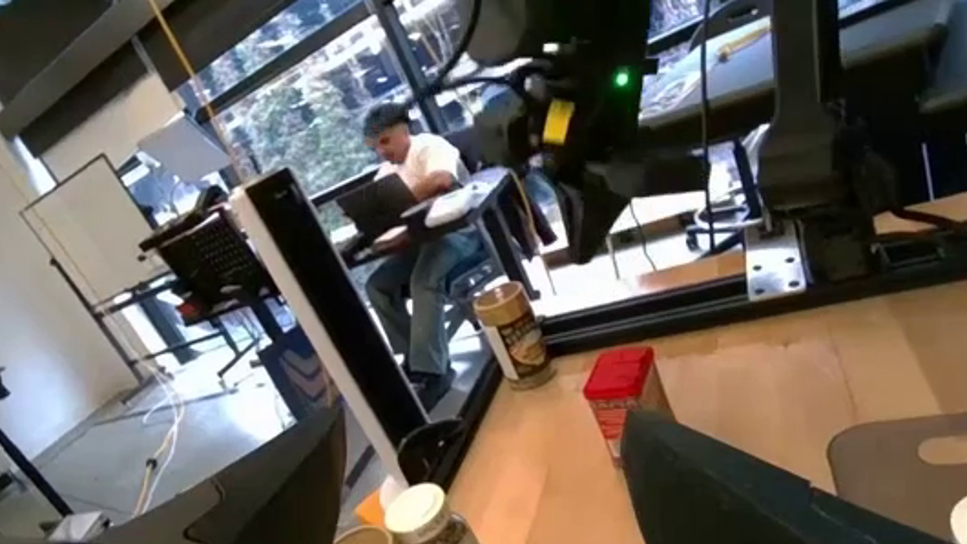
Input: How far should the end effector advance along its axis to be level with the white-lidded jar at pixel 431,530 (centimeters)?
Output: Around 21.9 centimeters forward.
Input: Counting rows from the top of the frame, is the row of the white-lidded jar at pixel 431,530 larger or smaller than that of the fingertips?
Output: The row number is larger for the white-lidded jar at pixel 431,530.
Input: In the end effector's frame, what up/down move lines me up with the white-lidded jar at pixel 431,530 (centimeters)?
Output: Move 19.4 centimeters down.
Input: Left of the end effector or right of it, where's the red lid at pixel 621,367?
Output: Right for the red lid at pixel 621,367.
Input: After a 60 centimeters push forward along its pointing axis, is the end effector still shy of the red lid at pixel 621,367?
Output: No.
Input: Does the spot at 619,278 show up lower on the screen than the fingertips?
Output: No.
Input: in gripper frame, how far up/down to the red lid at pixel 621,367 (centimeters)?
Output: The gripper should go 13.3 centimeters down.
